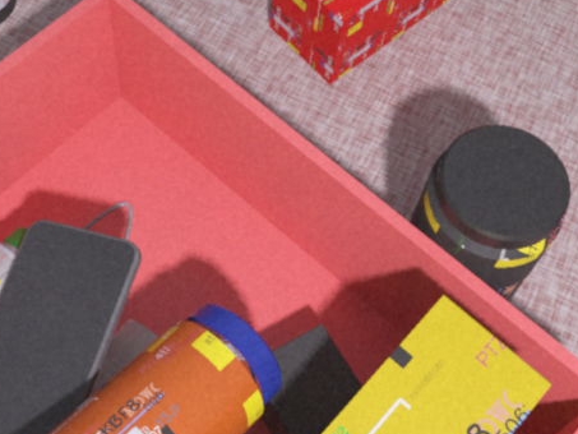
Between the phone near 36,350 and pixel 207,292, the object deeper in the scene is pixel 207,292.
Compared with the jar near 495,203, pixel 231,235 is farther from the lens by 0.145m.
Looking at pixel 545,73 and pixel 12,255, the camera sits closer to pixel 12,255.
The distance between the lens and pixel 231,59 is 0.765m.
